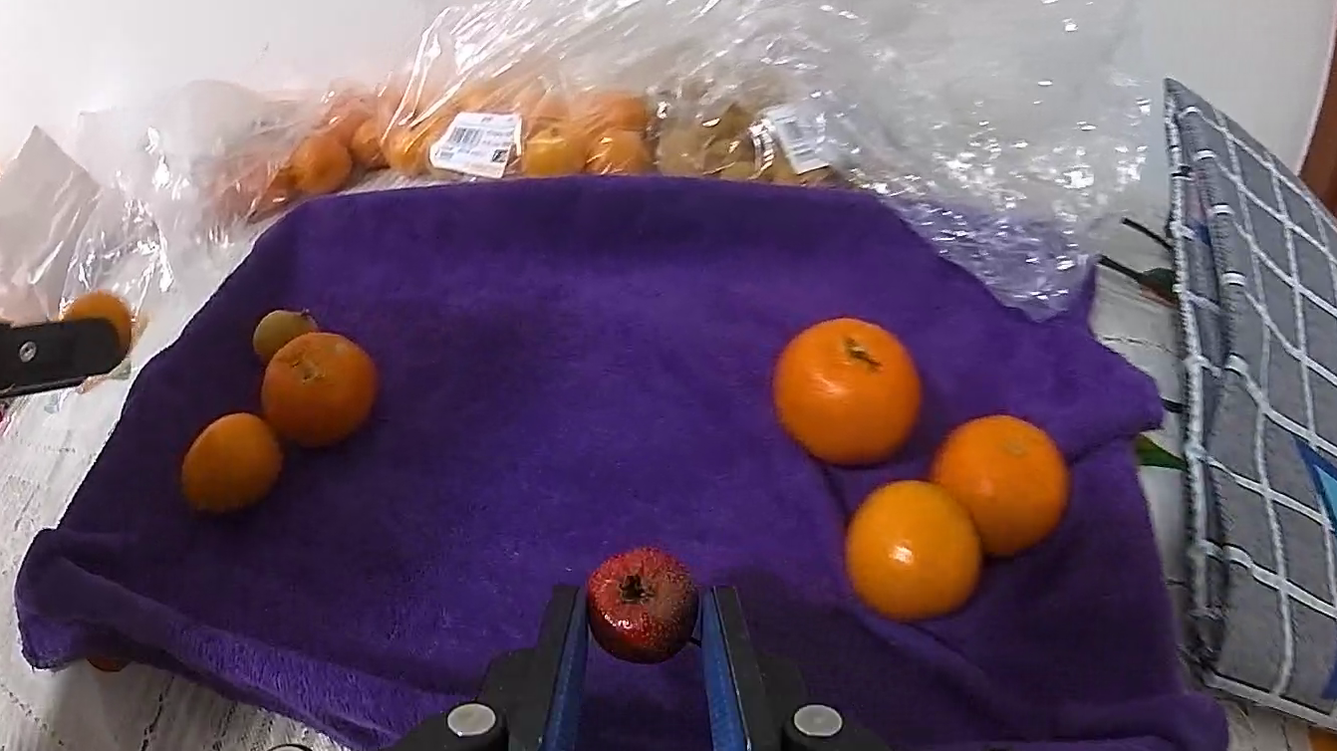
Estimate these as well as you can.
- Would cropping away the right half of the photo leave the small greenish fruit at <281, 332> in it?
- yes
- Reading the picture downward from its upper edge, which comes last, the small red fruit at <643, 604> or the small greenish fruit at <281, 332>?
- the small red fruit
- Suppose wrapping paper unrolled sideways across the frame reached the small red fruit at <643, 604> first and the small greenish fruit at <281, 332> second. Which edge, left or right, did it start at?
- right
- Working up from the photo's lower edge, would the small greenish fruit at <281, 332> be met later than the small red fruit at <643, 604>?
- yes
